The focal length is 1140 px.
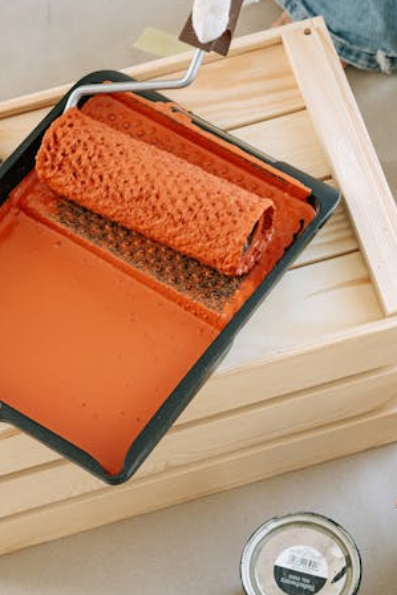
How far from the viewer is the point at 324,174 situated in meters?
1.21

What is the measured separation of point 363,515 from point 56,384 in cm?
41

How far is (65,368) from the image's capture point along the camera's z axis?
104cm

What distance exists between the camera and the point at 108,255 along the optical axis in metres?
1.10

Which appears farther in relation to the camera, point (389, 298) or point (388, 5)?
point (388, 5)

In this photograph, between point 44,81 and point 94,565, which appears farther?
point 44,81

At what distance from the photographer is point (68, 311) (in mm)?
1071

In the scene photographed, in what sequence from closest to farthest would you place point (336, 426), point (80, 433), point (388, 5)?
point (80, 433)
point (336, 426)
point (388, 5)

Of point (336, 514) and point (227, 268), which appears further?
point (336, 514)

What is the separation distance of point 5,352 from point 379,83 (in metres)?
0.77

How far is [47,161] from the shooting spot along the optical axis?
1077 mm

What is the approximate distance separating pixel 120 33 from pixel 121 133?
62cm

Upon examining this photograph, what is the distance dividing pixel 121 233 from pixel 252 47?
33cm

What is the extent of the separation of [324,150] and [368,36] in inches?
15.2

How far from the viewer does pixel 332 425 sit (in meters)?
1.22

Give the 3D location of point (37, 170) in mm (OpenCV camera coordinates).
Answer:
(-152, -120, 1089)

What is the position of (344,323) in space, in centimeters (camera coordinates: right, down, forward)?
(14, 3, 111)

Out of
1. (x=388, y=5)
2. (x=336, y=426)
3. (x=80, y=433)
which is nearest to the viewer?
(x=80, y=433)

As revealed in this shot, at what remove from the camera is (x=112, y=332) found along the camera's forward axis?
1060mm

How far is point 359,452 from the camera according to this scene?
128 centimetres

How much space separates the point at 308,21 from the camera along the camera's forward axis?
1293 mm

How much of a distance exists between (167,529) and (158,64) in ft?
1.69

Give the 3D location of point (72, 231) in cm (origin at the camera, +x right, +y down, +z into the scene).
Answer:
(-12, -6, 111)
